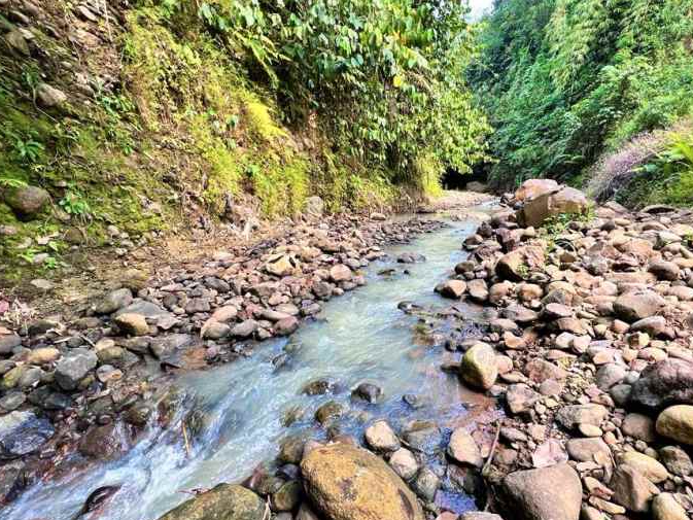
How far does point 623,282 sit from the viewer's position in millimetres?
2496

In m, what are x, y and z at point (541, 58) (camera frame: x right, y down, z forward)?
(9.46, -9.76, 14.94)

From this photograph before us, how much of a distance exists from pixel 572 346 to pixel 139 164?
14.5ft

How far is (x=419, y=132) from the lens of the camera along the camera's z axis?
8344mm

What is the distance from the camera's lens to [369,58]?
5383mm

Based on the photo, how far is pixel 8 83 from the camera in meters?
2.94

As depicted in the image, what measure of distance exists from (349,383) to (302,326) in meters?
0.94

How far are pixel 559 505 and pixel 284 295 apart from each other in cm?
277

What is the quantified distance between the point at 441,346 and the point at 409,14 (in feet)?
12.7

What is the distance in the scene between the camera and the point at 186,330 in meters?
2.89

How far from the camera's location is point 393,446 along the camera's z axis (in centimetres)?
164

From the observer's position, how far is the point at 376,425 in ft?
5.79

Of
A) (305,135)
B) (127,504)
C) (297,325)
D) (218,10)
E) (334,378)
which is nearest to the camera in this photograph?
(127,504)

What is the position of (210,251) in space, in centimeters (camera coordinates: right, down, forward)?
(-166, -10, 415)

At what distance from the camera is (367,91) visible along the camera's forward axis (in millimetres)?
6508

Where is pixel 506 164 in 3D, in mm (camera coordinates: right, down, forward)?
(7553, -4499, 14652)

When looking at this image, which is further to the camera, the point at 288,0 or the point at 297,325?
the point at 288,0

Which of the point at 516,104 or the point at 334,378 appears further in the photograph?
the point at 516,104

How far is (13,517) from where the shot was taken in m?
1.62

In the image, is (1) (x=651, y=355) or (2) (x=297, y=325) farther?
(2) (x=297, y=325)

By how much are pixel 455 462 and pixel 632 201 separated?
20.2 ft

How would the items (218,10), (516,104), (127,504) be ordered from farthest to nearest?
(516,104) > (218,10) > (127,504)

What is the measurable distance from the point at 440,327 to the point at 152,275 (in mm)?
2884
